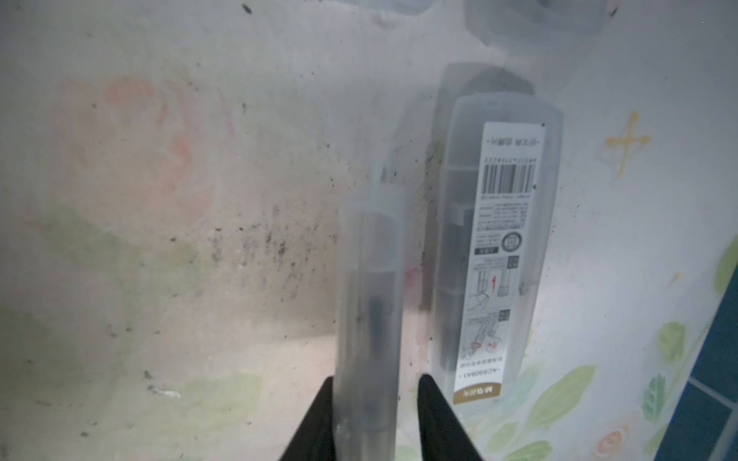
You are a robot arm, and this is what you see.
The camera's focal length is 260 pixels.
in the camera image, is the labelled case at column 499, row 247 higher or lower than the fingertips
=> higher
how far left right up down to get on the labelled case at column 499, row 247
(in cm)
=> 4.8 to the right / 4.1 up
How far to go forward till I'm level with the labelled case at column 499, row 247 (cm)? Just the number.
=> 2.5
